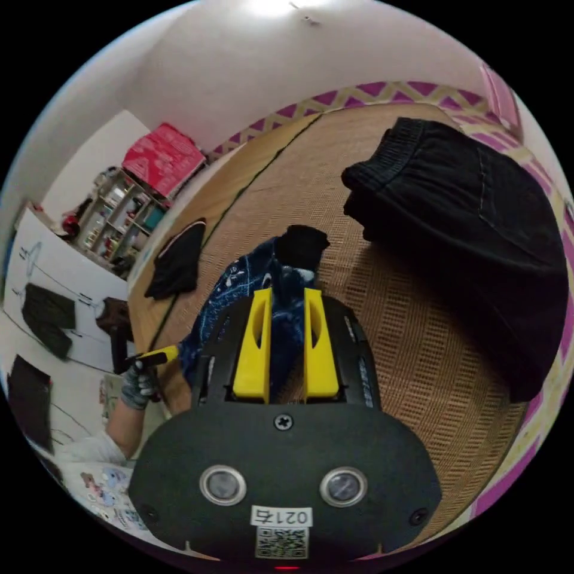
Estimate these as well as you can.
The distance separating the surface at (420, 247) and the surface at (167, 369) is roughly 59.3 centimeters.
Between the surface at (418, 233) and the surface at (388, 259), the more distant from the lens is the surface at (388, 259).
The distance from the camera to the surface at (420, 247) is 14.9 centimeters.
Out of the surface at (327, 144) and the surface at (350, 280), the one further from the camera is the surface at (327, 144).
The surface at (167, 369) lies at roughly 37.1 centimeters from the camera.
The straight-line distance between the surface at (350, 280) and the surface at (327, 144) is 62.6 centimeters.
